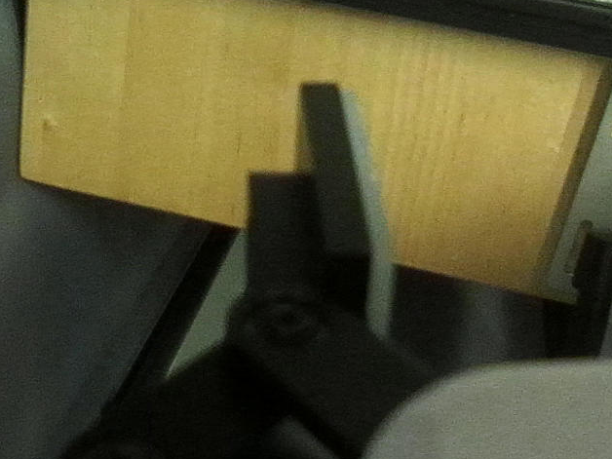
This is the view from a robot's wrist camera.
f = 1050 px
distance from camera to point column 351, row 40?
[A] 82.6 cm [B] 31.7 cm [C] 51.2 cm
[C] 51.2 cm
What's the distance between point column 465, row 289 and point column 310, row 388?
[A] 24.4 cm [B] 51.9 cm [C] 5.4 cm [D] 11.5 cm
[B] 51.9 cm
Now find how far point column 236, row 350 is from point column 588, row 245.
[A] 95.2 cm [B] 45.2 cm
[B] 45.2 cm
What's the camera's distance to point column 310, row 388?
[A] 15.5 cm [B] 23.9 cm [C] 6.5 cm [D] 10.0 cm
[D] 10.0 cm
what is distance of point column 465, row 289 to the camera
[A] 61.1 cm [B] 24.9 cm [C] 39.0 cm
[A] 61.1 cm
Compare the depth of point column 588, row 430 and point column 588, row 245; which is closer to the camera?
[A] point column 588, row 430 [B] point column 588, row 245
[A] point column 588, row 430
